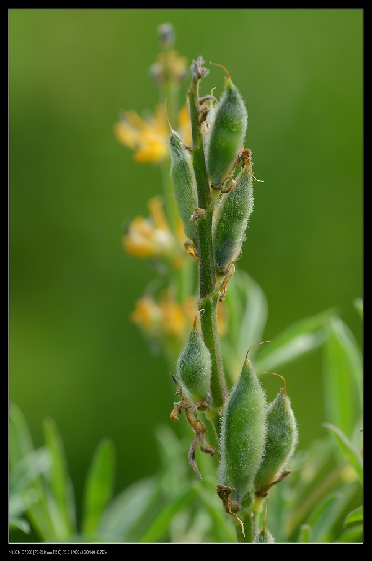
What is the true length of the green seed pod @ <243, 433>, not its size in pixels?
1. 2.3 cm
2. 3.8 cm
2.
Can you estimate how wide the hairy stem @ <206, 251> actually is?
0.4 cm.
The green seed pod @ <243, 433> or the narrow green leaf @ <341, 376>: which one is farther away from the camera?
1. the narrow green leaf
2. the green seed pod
1.
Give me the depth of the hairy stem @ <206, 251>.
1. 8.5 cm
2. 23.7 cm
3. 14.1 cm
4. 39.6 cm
2.
